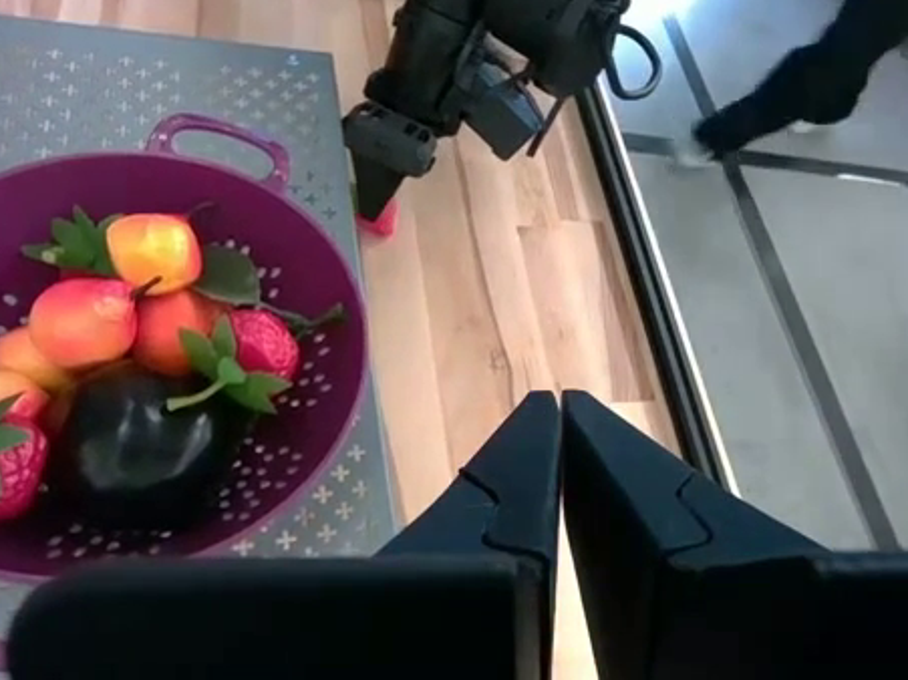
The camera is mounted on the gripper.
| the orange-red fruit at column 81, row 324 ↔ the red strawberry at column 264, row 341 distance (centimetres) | 5.8 |
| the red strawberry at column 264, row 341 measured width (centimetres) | 1.8 |
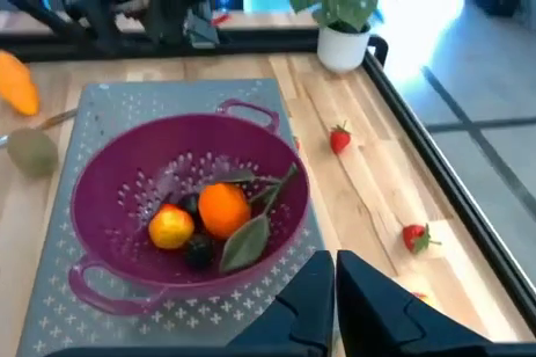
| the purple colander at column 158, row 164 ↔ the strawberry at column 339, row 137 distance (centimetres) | 33.7 |
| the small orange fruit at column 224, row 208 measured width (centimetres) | 3.5 |
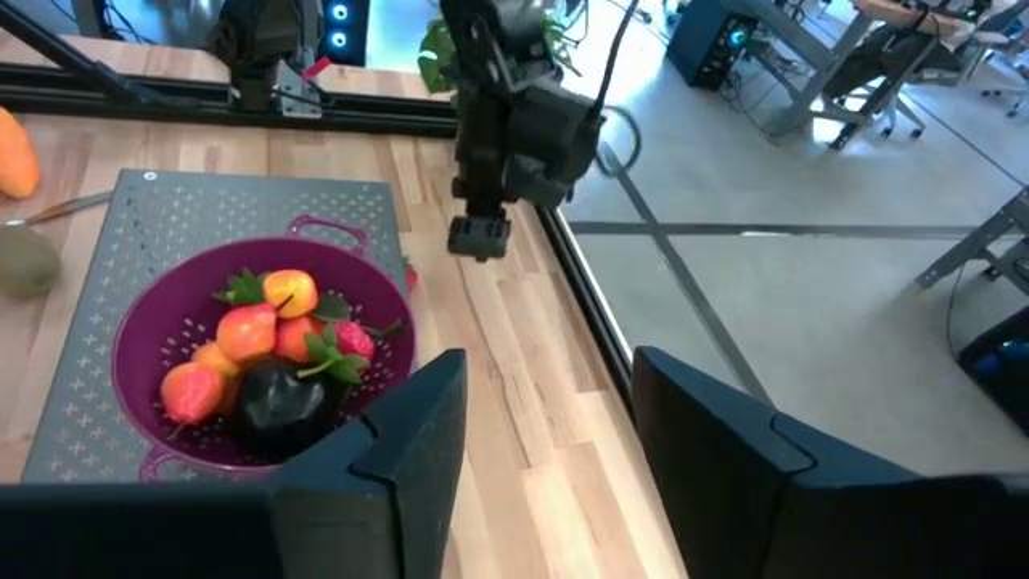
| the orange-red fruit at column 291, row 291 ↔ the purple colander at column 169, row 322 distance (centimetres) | 7.1 |
